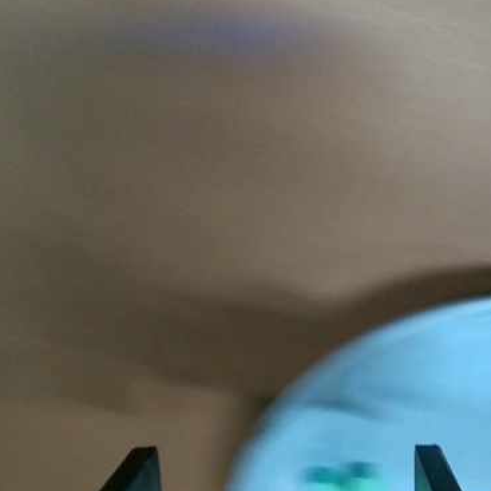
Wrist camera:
1. How far off are the gripper fingertips from the blue plate @ (454, 376), in inches?
The separation between the fingertips and the blue plate @ (454, 376) measures 2.6 inches.
